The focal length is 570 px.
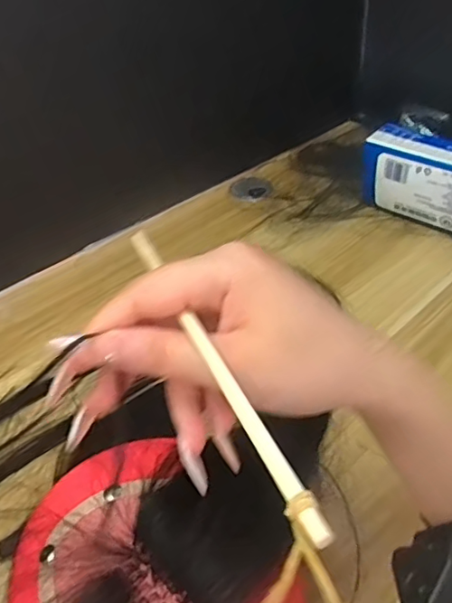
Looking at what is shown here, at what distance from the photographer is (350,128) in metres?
0.871

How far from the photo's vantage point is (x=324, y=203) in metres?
0.707

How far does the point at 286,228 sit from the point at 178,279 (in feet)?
1.557

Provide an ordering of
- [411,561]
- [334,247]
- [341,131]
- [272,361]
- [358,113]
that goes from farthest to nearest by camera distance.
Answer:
[358,113] → [341,131] → [334,247] → [411,561] → [272,361]

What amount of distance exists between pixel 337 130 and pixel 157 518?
0.746m

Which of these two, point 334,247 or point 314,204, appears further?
point 314,204

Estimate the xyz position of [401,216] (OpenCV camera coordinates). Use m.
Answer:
(0.216, -0.103, 0.681)

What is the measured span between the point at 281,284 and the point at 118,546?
150 millimetres

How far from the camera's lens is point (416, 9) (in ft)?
2.546

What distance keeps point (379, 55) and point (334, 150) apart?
15.8cm

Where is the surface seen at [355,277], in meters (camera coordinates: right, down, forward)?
(0.142, -0.025, 0.606)

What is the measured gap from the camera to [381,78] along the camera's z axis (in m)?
0.894

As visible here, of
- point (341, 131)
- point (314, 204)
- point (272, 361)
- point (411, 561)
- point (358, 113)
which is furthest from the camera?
point (358, 113)

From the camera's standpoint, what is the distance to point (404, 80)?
0.854 m

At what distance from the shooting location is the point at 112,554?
270 millimetres

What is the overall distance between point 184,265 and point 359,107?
844mm

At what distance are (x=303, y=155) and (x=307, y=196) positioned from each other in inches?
4.27

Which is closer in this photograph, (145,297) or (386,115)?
(145,297)

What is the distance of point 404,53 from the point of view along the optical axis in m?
0.832

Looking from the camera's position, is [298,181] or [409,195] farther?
[298,181]

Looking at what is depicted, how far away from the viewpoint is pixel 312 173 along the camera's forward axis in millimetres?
791

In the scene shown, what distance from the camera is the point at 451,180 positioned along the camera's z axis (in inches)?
24.03

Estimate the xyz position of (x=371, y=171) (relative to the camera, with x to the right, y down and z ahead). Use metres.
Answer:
(0.179, -0.159, 0.689)
